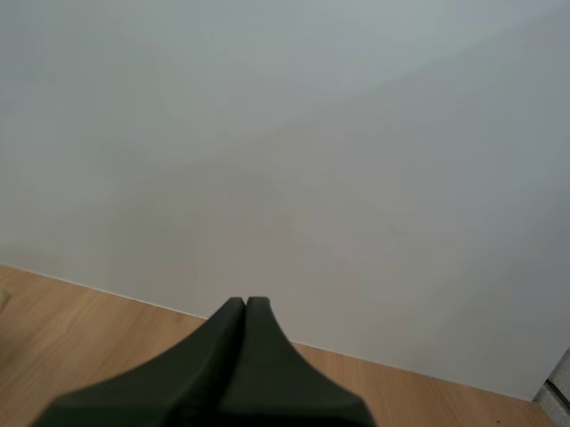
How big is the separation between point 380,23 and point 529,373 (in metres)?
0.511

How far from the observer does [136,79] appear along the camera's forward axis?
0.381 meters

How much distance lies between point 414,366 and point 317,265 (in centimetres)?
21.8

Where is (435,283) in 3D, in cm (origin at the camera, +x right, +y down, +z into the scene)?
(19.3, 8.7, 44.8)

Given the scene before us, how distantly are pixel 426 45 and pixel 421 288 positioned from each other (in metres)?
0.291

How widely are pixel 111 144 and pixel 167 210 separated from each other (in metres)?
0.102

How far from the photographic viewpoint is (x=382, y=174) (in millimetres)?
402

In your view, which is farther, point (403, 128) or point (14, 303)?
point (14, 303)

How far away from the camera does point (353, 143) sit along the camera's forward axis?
39.1 cm

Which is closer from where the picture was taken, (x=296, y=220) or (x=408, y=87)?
(x=408, y=87)

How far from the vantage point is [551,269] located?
0.432 meters

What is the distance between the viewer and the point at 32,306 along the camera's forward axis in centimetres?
42.7

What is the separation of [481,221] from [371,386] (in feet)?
0.835

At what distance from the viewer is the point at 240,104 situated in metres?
0.383

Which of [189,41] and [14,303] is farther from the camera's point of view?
[14,303]

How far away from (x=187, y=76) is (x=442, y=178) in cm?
31.0

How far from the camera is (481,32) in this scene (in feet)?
1.132

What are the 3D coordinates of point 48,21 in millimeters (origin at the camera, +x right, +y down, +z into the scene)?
(-255, -209, 366)

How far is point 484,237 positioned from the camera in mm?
422

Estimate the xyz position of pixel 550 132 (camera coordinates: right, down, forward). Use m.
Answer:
(0.290, -0.094, 0.375)

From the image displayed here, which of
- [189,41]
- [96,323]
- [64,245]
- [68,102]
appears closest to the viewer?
[189,41]

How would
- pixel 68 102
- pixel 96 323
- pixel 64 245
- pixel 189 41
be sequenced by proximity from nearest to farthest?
pixel 189 41 < pixel 68 102 < pixel 96 323 < pixel 64 245

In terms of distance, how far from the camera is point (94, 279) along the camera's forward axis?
48.2 cm
